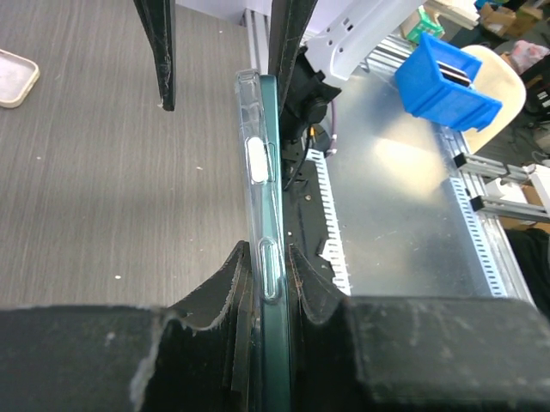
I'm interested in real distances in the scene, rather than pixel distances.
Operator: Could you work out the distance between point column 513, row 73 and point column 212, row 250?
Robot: Approximately 55.8 inches.
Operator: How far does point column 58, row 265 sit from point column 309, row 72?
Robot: Approximately 15.3 inches.
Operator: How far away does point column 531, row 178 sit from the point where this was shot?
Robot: Approximately 34.0 inches.
